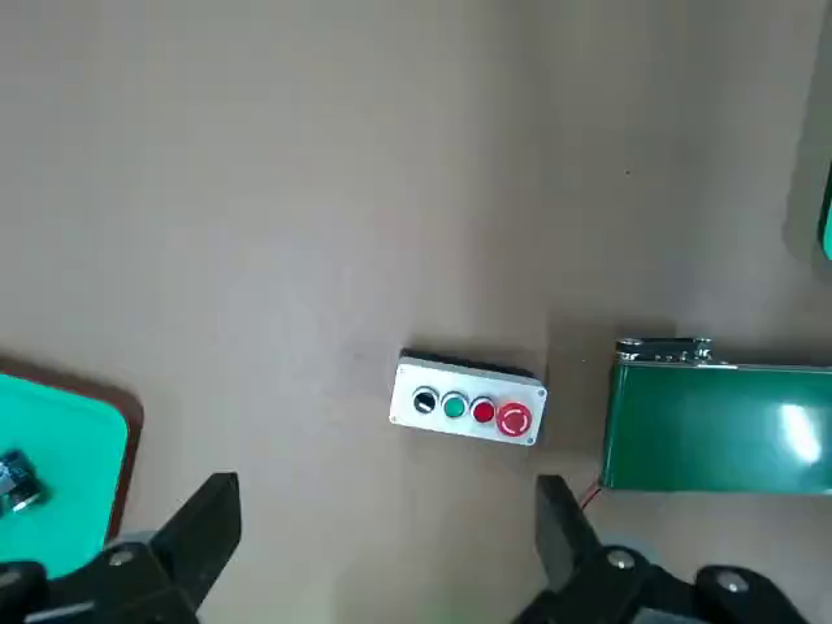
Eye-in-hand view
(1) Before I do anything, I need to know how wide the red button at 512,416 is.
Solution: roughly 4 centimetres
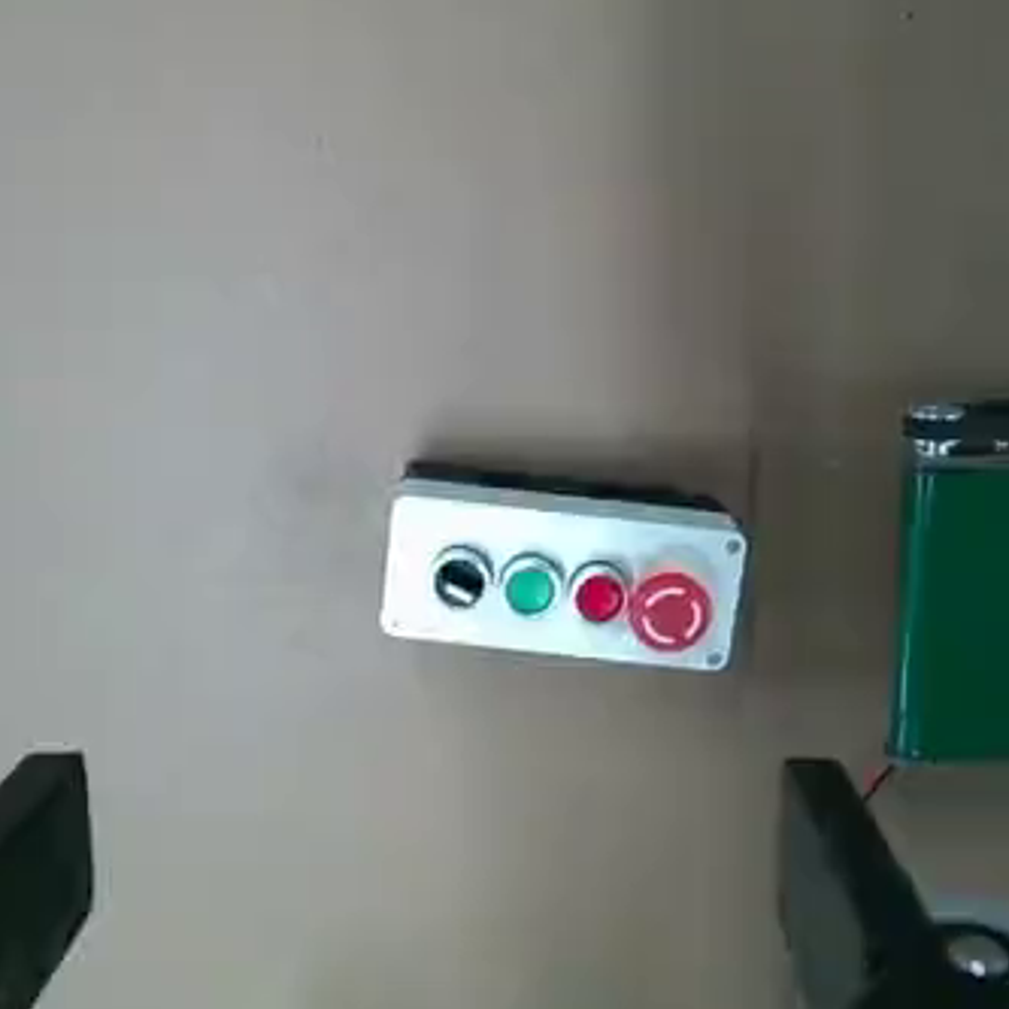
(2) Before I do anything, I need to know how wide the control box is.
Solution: roughly 8 centimetres
